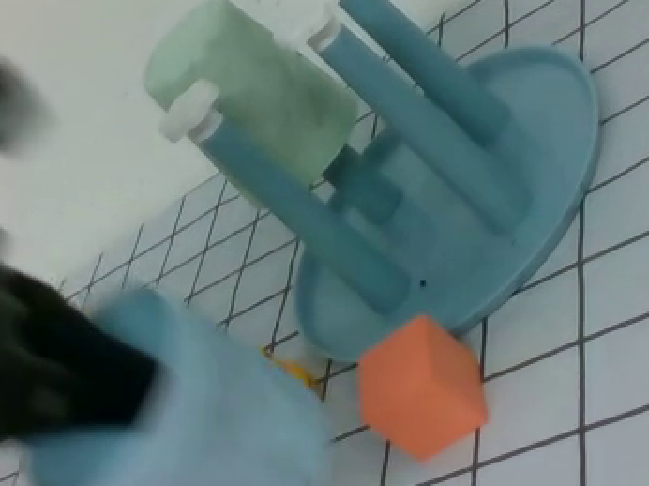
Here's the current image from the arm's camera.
(1) How far apart, point to point, are the orange cube at x=419, y=389 and the pale green cup at x=252, y=91?
Solution: 0.140 meters
(2) In this picture, how far from the camera is the pale green cup at x=252, y=91?
Solution: 0.442 meters
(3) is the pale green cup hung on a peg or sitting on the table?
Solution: It's hung on one of the rack's pegs.
(4) distance from camera to the orange cube at x=419, y=389?
Solution: 0.375 meters
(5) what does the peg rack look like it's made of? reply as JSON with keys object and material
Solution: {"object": "peg rack", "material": "plastic"}
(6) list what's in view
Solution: A teal rack with upright pegs, a pale green cup hung on it, a blurry light blue cup, an orange cube, a small yellow-orange item and part of a dark gripper, on a white surface with a dark grid.
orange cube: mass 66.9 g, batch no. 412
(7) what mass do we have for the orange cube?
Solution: 66.9 g
